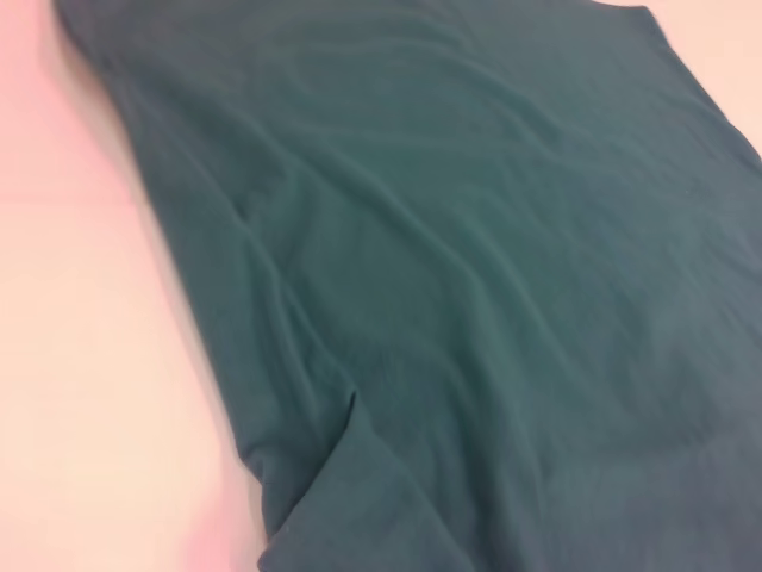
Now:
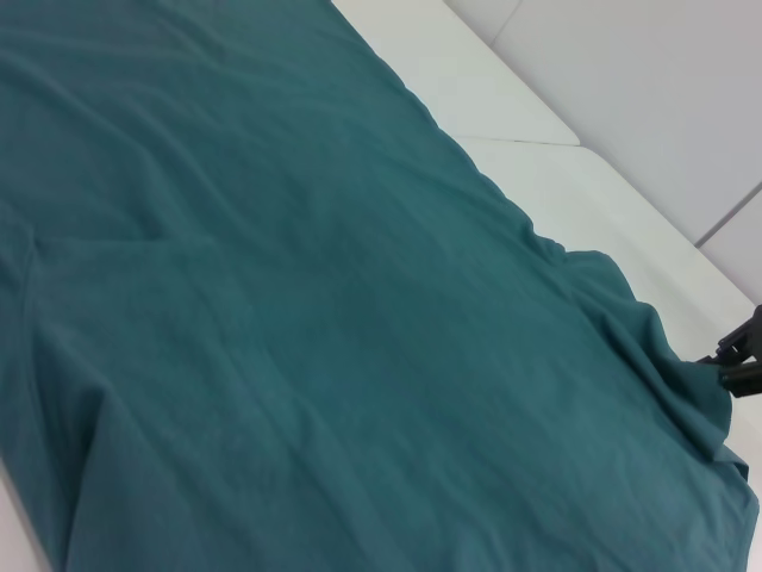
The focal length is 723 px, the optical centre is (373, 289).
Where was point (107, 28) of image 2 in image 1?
[446, 122]
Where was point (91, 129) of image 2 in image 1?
[423, 251]
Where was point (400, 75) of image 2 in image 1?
[760, 147]
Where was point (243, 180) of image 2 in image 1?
[574, 309]
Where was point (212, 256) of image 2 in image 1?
[538, 417]
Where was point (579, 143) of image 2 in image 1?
out of view
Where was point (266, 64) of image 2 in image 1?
[605, 150]
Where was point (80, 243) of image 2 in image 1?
[406, 402]
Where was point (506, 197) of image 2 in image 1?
out of view
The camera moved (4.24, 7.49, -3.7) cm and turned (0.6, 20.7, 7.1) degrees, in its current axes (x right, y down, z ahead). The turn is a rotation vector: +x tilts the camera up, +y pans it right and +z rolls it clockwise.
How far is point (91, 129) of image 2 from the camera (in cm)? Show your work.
In image 1: (423, 251)
Lens distortion: small
With the camera's turn undone = (423, 251) rotated by (-0.6, -20.7, -7.1) degrees = (151, 268)
Parallax in y = 268 - 129 = 139 px
Pixels from centre = 268 - 289 = -21 px
Depth = (focal length × move down - pixels from centre × move ahead) / parallax = (723 × 7.49 - (-21) × (-3.7)) / 139 = (5415.27 - 77.7) / 139 = 5337.57 / 139 = 38.4 cm
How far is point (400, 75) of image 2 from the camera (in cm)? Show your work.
In image 1: (760, 147)
Lens distortion: small
With the camera's turn undone = (760, 147) rotated by (-0.6, -20.7, -7.1) degrees = (451, 143)
Parallax in y = 143 - 75 = 68 px
Pixels from centre = 143 - 289 = -146 px
Depth = (focal length × move down - pixels from centre × move ahead) / parallax = (723 × 7.49 - (-146) × (-3.7)) / 68 = (5415.27 - 540.2) / 68 = 4875.07 / 68 = 71.7 cm
